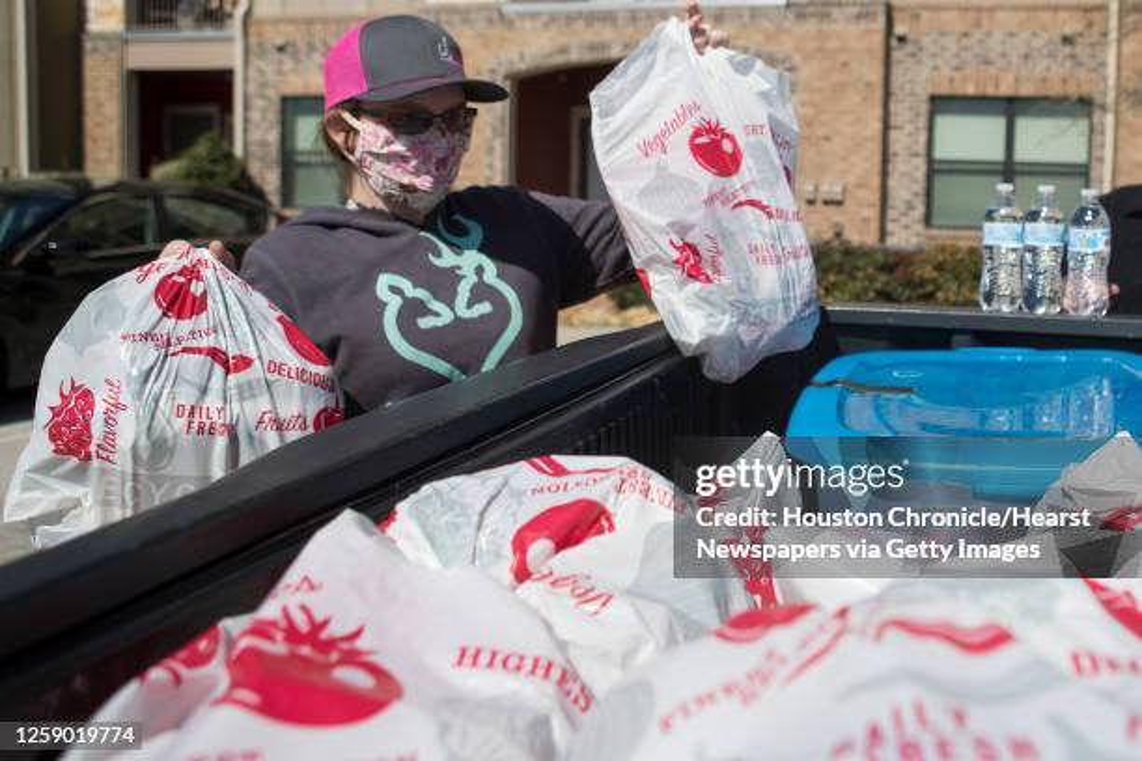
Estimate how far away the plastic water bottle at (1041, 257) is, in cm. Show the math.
Endpoints: (1044, 183), (1044, 315)
True span: about 39.7 cm
Apparent span = 315 - 183 = 132 px
Focal length: about 1290 px
Depth = focal length * true span / apparent span = 1290 * 39.7 / 132 = 388.0 cm
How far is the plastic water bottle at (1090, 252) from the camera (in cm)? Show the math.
Endpoints: (1088, 188), (1086, 317)
True span: about 39.6 cm
Apparent span = sqrt((1088 - 1086)^2 + (317 - 188)^2) = 129 px
Depth = focal length * true span / apparent span = 1290 * 39.6 / 129 = 396.0 cm
